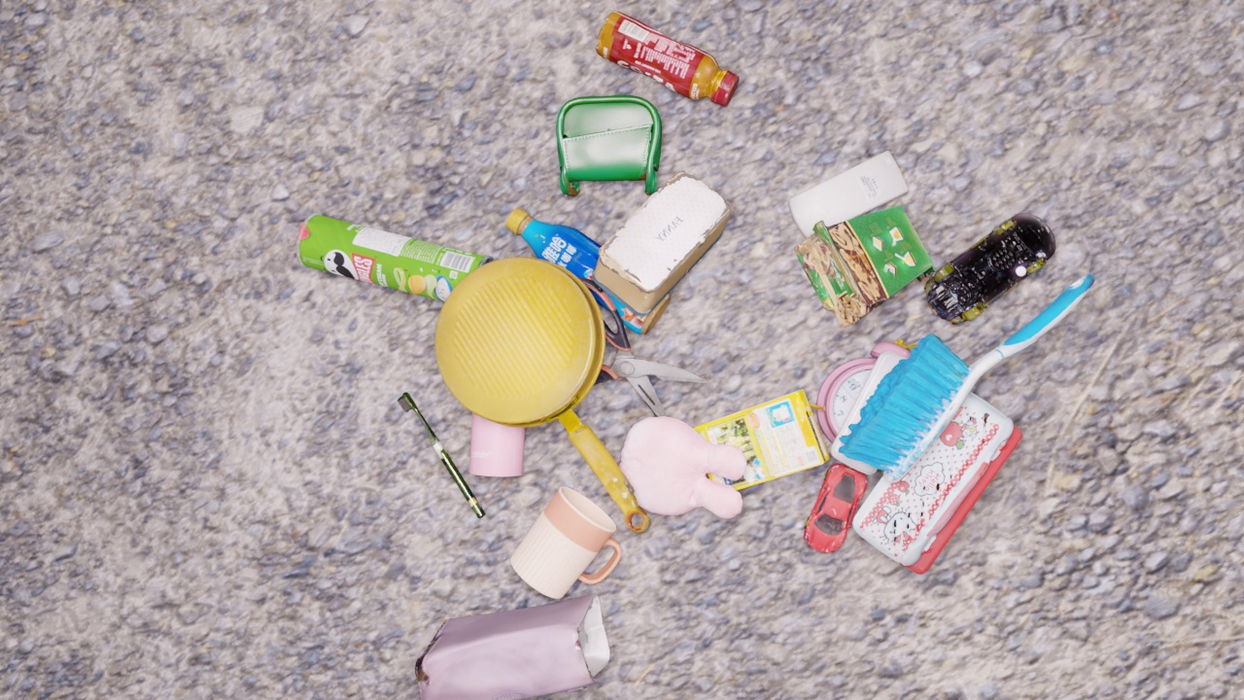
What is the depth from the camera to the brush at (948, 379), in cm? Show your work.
Edge pixels: (885, 476), (1092, 274)
Physical size across the view ≈ 30.8 cm
Size in the image = √((1092 − 885)² + (476 − 274)²) = 289 px
Focal length ≈ 890 px
Distance from the camera = focal length × physical size ÷ size in the image = 890 × 30.8 ÷ 289 = 94.9 cm
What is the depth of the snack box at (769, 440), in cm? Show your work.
Edge pixels: (696, 430), (805, 392)
Physical size across the view ≈ 13.5 cm
Size in the image = √((805 − 696)² + (430 − 392)²) = 115 px
Distance from the camera = focal length × physical size ÷ size in the image = 890 × 13.5 ÷ 115 = 104.5 cm
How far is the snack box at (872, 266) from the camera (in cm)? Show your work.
Edge pixels: (812, 286), (915, 229)
Physical size across the view ≈ 13.5 cm
Size in the image = √((915 − 812)² + (286 − 229)²) = 118 px
Distance from the camera = focal length × physical size ÷ size in the image = 890 × 13.5 ÷ 118 = 101.8 cm
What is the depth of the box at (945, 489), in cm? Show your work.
Edge pixels: (989, 403), (883, 553)
Physical size across the view ≈ 20.7 cm
Size in the image = √((989 − 883)² + (553 − 403)²) = 184 px
Distance from the camera = focal length × physical size ÷ size in the image = 890 × 20.7 ÷ 184 = 100.1 cm
